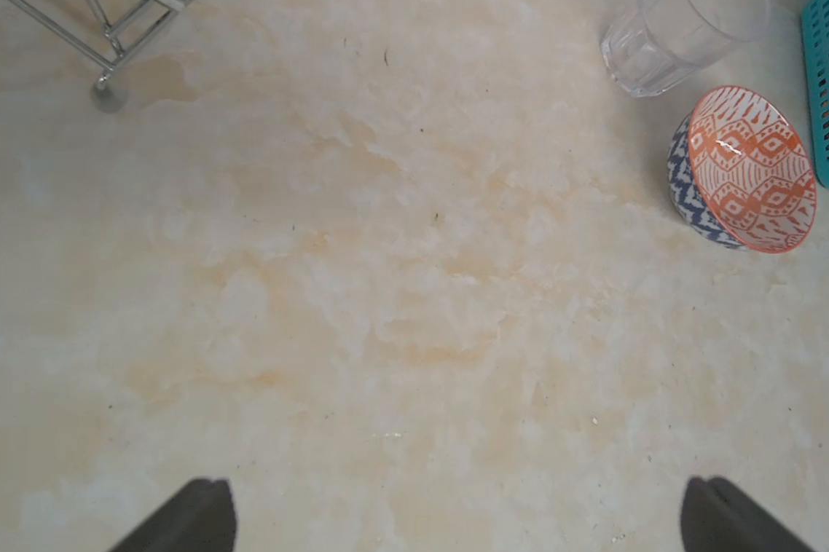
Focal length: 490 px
[request] How far does the TCP still need to travel forward to reach the level of the patterned bowl at (740,162)?
A) 3.1in
B) 5.8in
C) 11.2in
[reply] C)
[request] Operator question: is the patterned bowl at (740,162) to the gripper's left in this view?
A) Yes
B) No
[reply] B)
